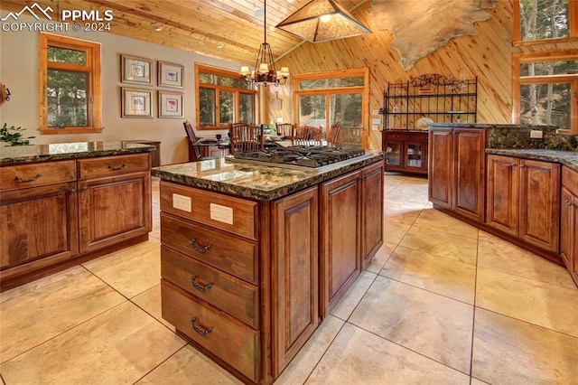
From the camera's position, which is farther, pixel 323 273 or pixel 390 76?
pixel 390 76

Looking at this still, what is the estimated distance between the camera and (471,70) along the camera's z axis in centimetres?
624

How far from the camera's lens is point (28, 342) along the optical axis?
5.11 ft

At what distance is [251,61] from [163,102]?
2.90 m

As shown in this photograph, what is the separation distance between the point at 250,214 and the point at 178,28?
608 cm

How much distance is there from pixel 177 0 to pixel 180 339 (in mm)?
5381

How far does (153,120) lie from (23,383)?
5.71 meters

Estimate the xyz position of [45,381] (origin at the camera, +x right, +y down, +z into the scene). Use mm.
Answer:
(-1020, 793, 1317)

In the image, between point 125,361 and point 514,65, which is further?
point 514,65

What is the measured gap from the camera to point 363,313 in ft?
6.01

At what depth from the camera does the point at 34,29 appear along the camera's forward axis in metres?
4.62

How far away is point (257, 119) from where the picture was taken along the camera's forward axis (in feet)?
29.7

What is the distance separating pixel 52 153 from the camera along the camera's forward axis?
2.13m

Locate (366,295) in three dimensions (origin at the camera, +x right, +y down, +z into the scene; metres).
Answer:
(0.50, 0.66, 2.02)

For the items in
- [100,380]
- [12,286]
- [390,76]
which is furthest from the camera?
[390,76]

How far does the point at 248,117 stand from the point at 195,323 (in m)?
7.93

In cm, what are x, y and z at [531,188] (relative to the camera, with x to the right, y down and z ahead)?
(200, -3, 259)

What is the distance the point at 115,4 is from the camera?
16.0 ft

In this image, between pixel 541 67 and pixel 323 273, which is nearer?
pixel 323 273

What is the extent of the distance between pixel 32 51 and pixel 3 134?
2106 millimetres

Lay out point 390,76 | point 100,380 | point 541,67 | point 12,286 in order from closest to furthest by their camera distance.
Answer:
1. point 100,380
2. point 12,286
3. point 541,67
4. point 390,76

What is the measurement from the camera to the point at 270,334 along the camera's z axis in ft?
4.01

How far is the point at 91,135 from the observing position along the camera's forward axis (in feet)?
17.7
